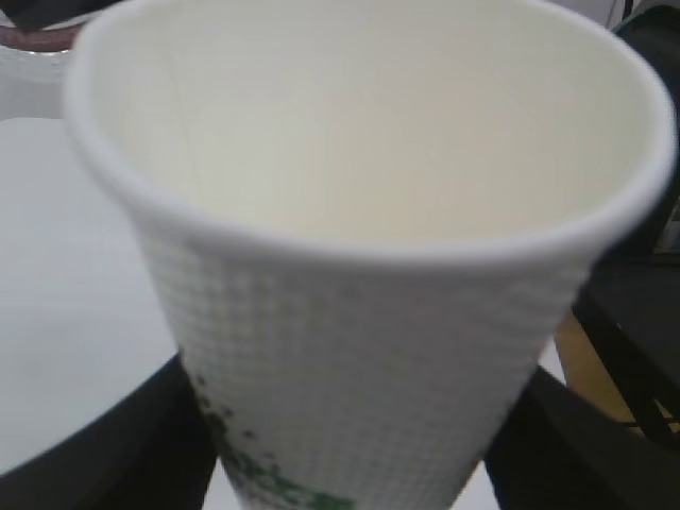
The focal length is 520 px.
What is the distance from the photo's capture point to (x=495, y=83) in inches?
4.05

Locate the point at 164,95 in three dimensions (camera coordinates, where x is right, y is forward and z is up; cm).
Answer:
(-3.1, 9.2, 2.5)

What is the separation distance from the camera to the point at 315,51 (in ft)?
0.358

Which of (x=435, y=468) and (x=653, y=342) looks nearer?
(x=435, y=468)

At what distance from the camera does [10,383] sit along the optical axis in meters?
0.330

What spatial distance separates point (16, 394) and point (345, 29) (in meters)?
0.325

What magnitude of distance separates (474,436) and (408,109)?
0.068m

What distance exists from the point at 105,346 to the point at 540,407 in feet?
1.086

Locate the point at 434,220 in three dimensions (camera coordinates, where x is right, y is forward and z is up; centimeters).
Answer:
(2.2, 12.5, 0.4)

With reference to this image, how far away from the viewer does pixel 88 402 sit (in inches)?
12.62

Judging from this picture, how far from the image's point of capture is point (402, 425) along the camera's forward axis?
71 millimetres

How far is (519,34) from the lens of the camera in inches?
3.77

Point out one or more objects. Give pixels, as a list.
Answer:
- paper cup (372, 266)

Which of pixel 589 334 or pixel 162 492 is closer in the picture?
pixel 162 492

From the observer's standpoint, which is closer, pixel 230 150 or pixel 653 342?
pixel 230 150

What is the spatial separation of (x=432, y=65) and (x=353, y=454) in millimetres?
76

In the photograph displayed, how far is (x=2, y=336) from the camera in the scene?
35.9 centimetres

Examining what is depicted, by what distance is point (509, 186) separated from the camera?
107 mm
